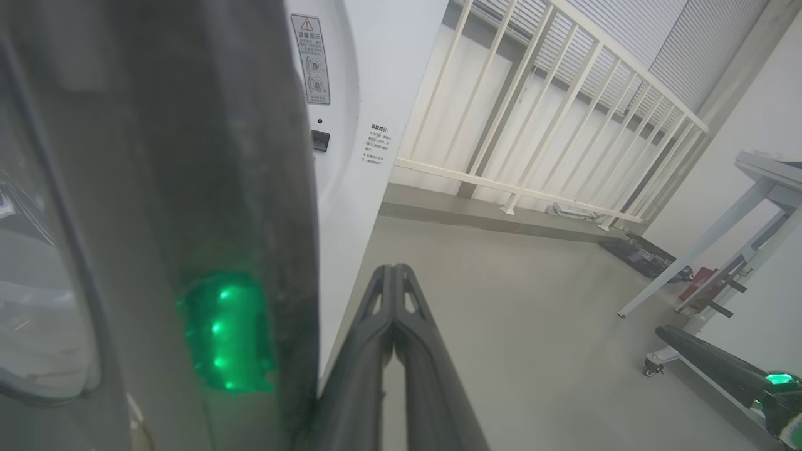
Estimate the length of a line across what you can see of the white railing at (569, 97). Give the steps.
Physical size ≈ 84.3 cm
Endpoints: (528, 197), (599, 28)
Size in pixels = √((599 - 528)² + (197 - 28)²) = 183 px
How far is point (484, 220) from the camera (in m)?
1.56
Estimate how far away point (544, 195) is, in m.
1.78
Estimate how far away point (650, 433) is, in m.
0.74
